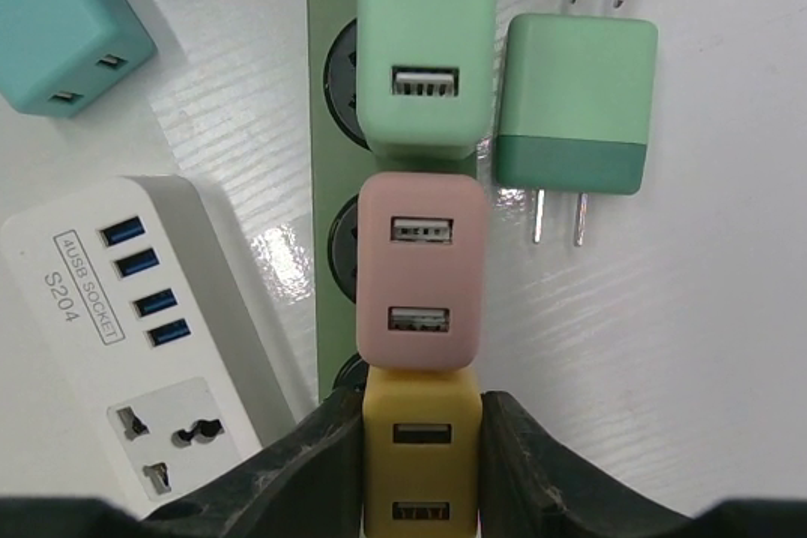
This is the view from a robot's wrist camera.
Mirror the photo across its vertical centre line. From the green adapter at (427, 21), which way is the green plug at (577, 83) now, left or right?
Answer: left
If a robot misplaced the green plug onto the green adapter at (427, 21)'s location, which direction in the image fixes it, right or left?
Answer: right
Coming at the white power strip from the same side as the larger pink adapter at (424, 221): is that the right or left in the camera image?
Answer: right
Filling the blank in 'the larger pink adapter at (424, 221) is to the ___ of the white power strip', which word makes it true, left or right?
Answer: right
When rendering a z-buffer whose values increase with distance from the camera, which has the smaller value, the green adapter at (427, 21) or the white power strip?
Answer: the green adapter
If the photo were a map with north at the top, would the green plug be north of the white power strip?
Answer: yes
